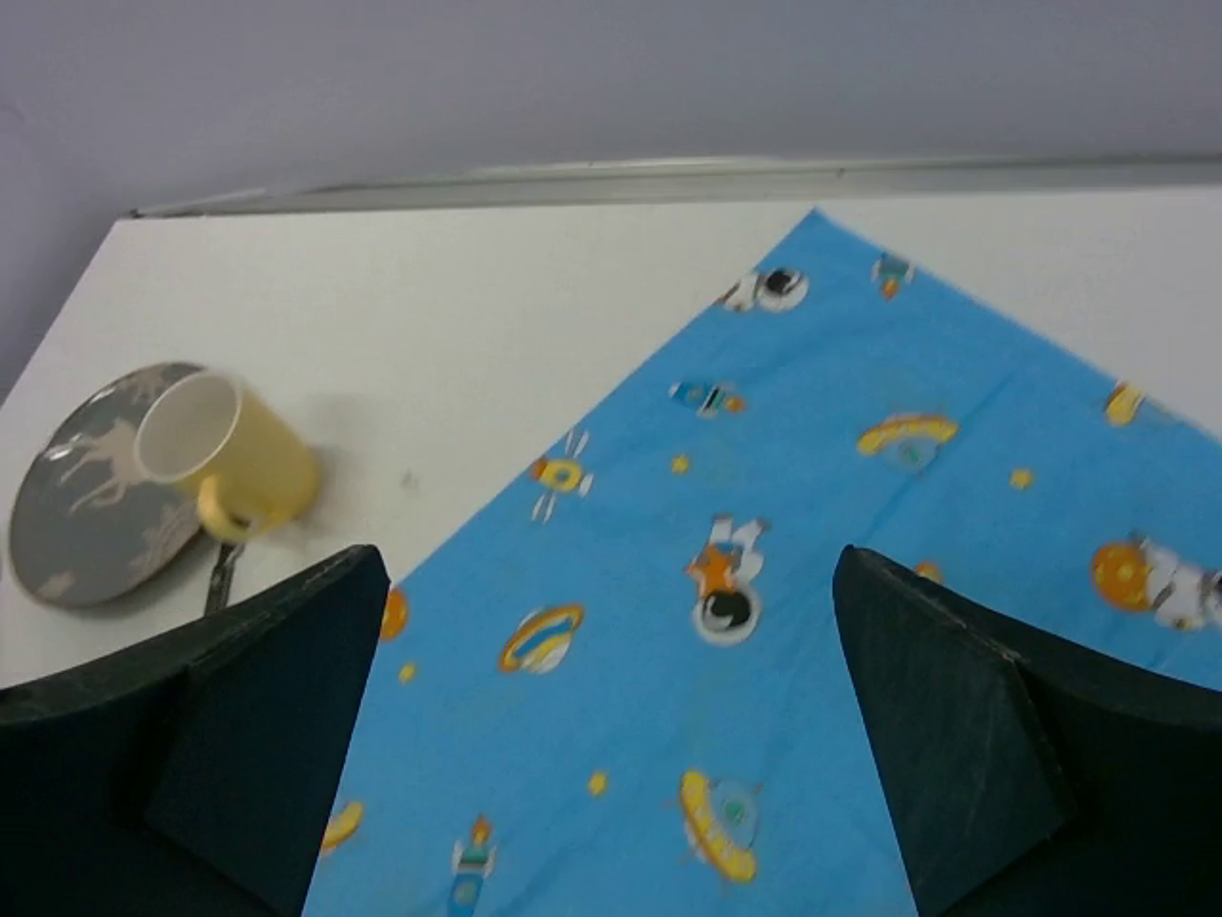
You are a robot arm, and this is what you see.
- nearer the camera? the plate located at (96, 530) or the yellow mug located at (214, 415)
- the yellow mug
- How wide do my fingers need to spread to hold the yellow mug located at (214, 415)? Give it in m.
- 0.072 m
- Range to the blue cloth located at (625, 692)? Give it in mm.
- 420 mm
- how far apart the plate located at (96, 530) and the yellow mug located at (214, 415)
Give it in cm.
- 18.4 cm
